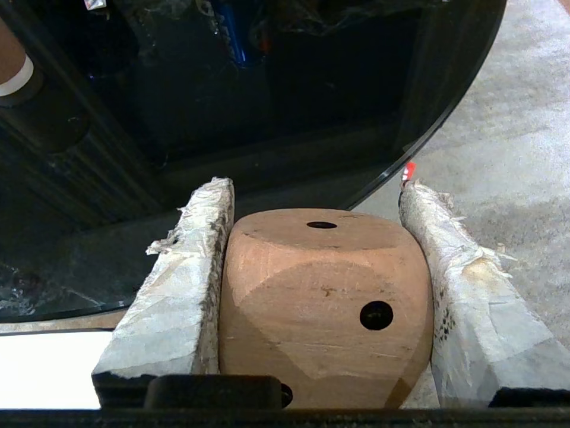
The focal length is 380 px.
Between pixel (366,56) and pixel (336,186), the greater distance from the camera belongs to pixel (366,56).
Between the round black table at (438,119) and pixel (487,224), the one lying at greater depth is pixel (487,224).
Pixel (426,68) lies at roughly 35.4 cm from the camera.
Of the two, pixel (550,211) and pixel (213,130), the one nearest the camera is pixel (213,130).
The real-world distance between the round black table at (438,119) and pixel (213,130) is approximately 19.9 cm.
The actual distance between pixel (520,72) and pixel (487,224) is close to 40.5 cm.
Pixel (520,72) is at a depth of 87.1 cm.
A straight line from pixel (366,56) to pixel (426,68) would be 5.8 cm long.
